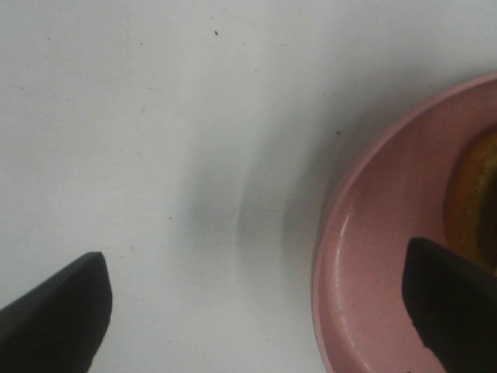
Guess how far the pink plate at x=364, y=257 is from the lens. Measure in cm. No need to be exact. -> Close to 21 cm.
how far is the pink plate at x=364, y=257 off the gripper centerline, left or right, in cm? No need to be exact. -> Around 6 cm to the right.
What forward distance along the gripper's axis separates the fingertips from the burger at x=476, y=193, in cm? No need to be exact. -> 7 cm forward.
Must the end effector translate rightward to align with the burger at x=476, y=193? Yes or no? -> Yes.
